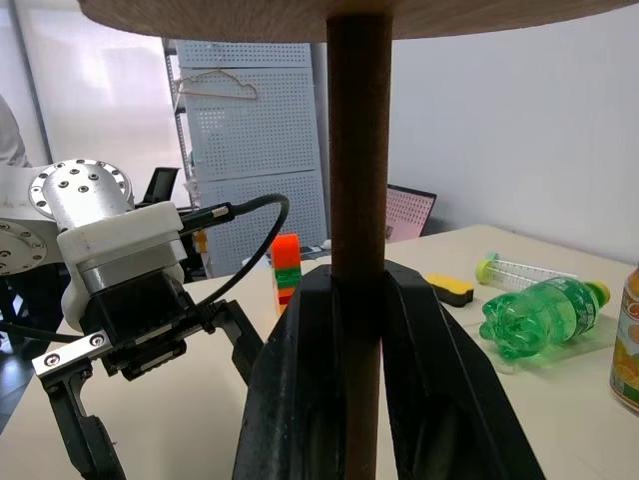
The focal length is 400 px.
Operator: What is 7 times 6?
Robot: 7 times 6 is 42.
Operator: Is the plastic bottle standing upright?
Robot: No, it's lying on its side.
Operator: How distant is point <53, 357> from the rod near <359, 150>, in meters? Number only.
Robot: 0.164
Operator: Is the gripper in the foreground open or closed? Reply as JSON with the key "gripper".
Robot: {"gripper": "closed"}
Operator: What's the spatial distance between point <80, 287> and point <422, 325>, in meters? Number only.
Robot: 0.163
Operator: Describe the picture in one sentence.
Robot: A gripper's black fingers hold a brown wooden pole with a round wooden piece on top, above a pale table with a green plastic bottle, a can, colourful blocks and another robot arm.
